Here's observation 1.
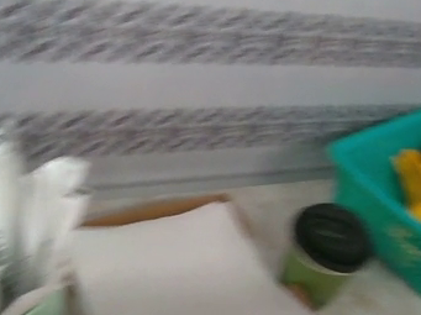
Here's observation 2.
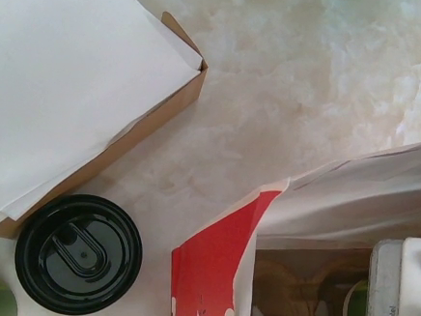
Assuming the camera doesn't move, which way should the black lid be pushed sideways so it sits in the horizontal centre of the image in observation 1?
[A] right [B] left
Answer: B
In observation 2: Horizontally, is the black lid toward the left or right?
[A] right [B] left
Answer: B
